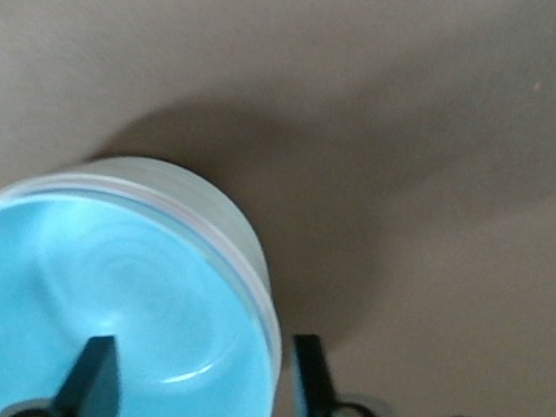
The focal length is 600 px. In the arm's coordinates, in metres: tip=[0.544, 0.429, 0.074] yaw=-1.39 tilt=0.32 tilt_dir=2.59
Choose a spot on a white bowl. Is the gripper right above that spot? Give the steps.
White bowl: pixel (201, 204)
Spot straight below the gripper: (246, 258)
Gap right in the picture ≈ -0.014 m
Gap up in the picture ≈ 0.025 m
Picture right, in the arm's axes = (cos(yaw), sin(yaw)) = (cos(-1.39), sin(-1.39)) = (0.180, -0.984)
Picture up, in the arm's axes = (-sin(yaw), cos(yaw)) = (0.984, 0.180)
Move = gap right × picture right + gap up × picture up = -0.014 × (0.180, -0.984) + 0.025 × (0.984, 0.180) = (0.022, 0.018) m
New position = tip + move = (0.544, 0.429) + (0.022, 0.018) = (0.566, 0.447) m
Distance to move = √(0.022² + 0.018²) = 0.028 m
Lined up (within 0.02 m)? 0.028 ≥ 0.02, so no
